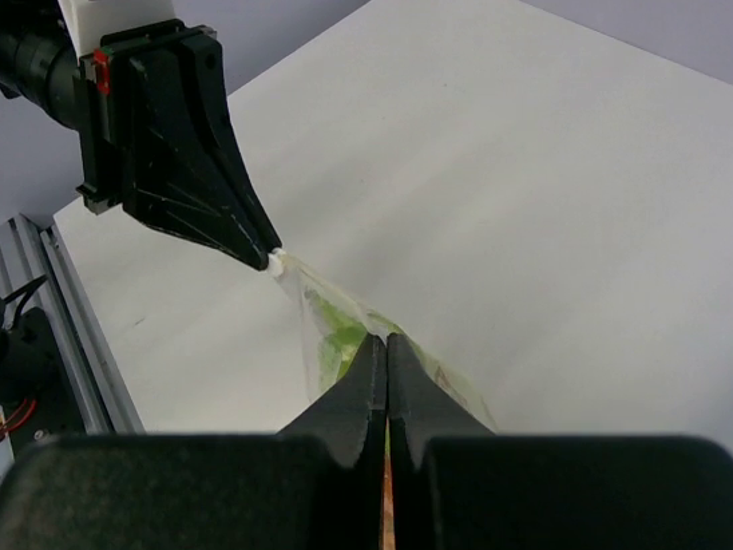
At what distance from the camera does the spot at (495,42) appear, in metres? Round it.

0.70 metres

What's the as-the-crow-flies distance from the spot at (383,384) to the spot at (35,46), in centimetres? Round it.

29 centimetres

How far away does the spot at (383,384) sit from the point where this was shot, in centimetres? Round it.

10 centimetres

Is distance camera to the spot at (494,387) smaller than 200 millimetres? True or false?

false

